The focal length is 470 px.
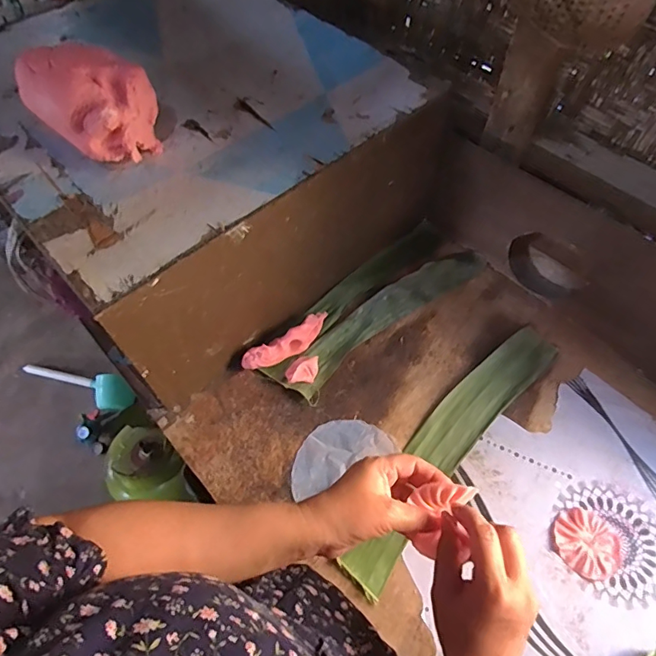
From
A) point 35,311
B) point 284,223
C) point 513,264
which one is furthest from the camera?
point 35,311

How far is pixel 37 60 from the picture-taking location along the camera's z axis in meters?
0.519

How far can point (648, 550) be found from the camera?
0.541 m

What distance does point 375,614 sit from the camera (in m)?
0.510

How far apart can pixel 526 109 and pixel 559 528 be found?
20.99 inches

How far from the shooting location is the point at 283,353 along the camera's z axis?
0.655 m

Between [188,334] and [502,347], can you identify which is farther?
[502,347]

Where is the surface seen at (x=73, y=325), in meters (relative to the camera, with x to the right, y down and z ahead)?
(-0.861, -0.007, 1.581)

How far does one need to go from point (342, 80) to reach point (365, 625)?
2.083ft

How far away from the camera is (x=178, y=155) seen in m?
0.559

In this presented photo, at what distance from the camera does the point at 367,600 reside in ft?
1.690

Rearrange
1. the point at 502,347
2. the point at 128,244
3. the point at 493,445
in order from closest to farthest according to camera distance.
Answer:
the point at 128,244 → the point at 493,445 → the point at 502,347

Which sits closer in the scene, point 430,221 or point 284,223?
point 284,223

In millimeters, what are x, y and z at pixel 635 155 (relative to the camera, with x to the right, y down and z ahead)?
(455, -255, 690)

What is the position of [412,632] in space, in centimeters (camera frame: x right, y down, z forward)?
(9.0, 32.5, 49.8)

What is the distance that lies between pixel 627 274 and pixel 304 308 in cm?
44.2

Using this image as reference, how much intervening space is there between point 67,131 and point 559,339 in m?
0.689

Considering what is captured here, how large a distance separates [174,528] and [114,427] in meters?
1.153

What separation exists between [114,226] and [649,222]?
674 millimetres

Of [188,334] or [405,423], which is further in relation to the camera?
[405,423]

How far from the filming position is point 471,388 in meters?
0.646

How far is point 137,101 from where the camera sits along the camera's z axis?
1.701 feet

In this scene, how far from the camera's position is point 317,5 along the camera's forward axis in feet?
3.167
